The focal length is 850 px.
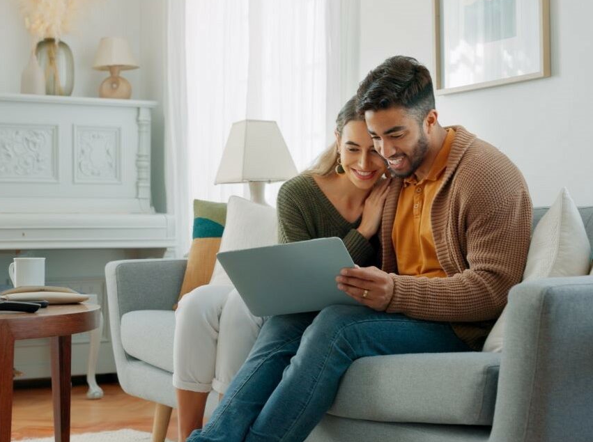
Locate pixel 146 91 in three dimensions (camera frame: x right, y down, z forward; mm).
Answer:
(-808, -699, 4609)

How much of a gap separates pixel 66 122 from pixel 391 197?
94.6 inches

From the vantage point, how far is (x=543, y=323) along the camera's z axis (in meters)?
1.48

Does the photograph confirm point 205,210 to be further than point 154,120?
No

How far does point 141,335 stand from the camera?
9.02 ft

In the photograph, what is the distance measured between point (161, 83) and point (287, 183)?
2222 millimetres

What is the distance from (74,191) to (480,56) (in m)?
2.27

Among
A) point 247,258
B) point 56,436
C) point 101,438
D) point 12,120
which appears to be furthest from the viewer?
point 12,120

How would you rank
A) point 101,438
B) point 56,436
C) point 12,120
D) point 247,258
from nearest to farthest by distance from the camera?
point 247,258, point 56,436, point 101,438, point 12,120

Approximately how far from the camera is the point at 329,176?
2428mm

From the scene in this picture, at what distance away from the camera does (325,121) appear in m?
3.24

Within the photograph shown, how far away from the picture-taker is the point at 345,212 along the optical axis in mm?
2363

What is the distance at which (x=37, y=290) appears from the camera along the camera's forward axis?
2.31 metres

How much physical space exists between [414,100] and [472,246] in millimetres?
389

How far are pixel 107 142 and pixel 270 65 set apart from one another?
3.57 ft

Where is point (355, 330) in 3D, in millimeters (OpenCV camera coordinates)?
(129, 238, 1861)

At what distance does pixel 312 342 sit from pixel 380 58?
1619 mm

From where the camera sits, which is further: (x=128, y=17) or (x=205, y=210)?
(x=128, y=17)

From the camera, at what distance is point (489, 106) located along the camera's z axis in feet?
8.90

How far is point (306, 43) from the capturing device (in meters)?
3.43

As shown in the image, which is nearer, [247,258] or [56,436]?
[247,258]

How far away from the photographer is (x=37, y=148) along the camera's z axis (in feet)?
13.6

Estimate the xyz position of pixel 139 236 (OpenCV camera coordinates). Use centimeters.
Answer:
(-72, 7, 391)
